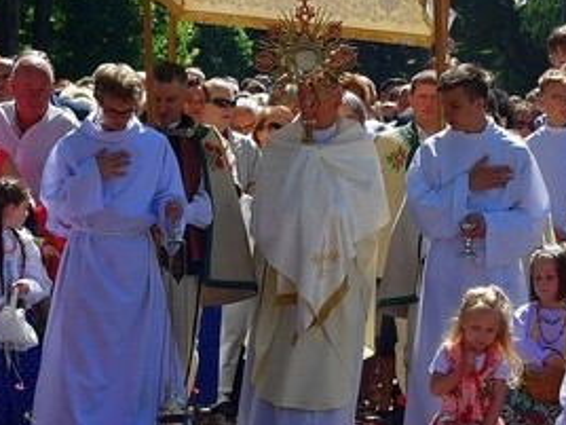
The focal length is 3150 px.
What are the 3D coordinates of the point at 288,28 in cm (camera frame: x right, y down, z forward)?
(3, -105, 1800)

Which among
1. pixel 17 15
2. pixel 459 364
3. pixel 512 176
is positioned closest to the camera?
pixel 459 364

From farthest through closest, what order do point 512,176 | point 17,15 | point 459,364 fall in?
point 17,15, point 512,176, point 459,364

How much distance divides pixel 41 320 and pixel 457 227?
2952mm

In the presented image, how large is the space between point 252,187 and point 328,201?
82.9 inches

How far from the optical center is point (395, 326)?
1980 centimetres

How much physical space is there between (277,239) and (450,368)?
4607 millimetres

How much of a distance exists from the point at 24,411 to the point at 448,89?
9.99 feet

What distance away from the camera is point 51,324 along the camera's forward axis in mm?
17237

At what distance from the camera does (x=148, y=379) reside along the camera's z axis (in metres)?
17.1

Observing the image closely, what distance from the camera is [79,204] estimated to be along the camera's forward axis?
55.4 ft

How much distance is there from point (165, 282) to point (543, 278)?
13.9 ft

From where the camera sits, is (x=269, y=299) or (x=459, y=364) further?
(x=269, y=299)

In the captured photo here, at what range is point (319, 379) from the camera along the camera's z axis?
17363 millimetres

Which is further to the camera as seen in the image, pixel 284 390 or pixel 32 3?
pixel 32 3

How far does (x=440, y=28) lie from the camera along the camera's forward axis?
61.1 ft

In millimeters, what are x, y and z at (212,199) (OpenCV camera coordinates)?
(-402, -72, 17887)

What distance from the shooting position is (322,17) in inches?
738

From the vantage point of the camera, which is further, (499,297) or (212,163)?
(212,163)

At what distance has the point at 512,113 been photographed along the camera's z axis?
2224 centimetres

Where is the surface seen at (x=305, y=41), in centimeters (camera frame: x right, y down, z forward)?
(13, -97, 1784)

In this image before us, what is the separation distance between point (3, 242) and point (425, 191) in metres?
2.27

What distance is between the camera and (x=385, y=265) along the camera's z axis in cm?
1815
